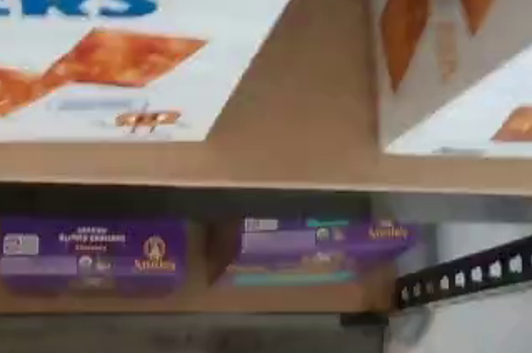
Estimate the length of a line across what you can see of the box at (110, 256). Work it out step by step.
True size ≈ 13.5 cm
Edges: (1, 254), (186, 258)
Size in pixels = √((186 - 1)² + (258 - 254)²) = 185 px
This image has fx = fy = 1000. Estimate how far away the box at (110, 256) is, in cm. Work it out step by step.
Depth = focal length × true size / size in pixels = 1000 × 13.5 / 185 = 73.0 cm
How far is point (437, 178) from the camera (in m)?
0.311
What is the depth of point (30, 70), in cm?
22.4
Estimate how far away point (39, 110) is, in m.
0.258
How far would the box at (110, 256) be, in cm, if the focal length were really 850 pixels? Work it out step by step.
Depth = focal length × true size / size in pixels = 850 × 13.5 / 185 = 62.0 cm
